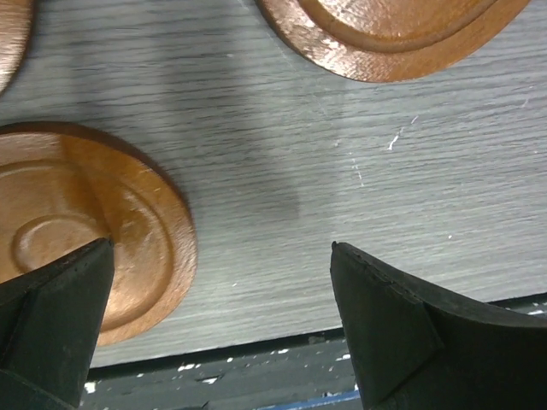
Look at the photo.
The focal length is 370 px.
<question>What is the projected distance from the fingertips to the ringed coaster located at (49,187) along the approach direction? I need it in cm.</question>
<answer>1.0cm</answer>
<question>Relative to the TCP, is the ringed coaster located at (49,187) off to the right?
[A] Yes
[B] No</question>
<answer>[B] No</answer>
